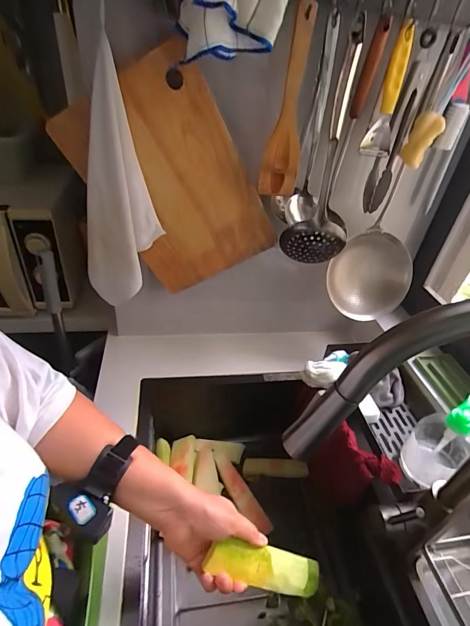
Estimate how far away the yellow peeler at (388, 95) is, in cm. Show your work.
Edge pixels: (414, 21), (368, 155)
Real size: about 20.8 cm
Size in the image = sqrt((414 - 368)^2 + (155 - 21)^2) = 142 px
Focal length: about 350 px
Distance from the camera = focal length * real size / size in the image = 350 * 20.8 / 142 = 51.3 cm
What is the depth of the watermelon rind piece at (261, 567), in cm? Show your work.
Edge pixels: (206, 554), (318, 580)
Real size: about 14.2 cm
Size in the image = sqrt((318 - 206)^2 + (580 - 554)^2) = 115 px
Distance from the camera = focal length * real size / size in the image = 350 * 14.2 / 115 = 43.2 cm
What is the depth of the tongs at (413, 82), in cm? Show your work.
Edge pixels: (436, 29), (366, 214)
Real size: about 31.7 cm
Size in the image = sqrt((436 - 366)^2 + (214 - 29)^2) = 198 px
Distance from the camera = focal length * real size / size in the image = 350 * 31.7 / 198 = 56.0 cm
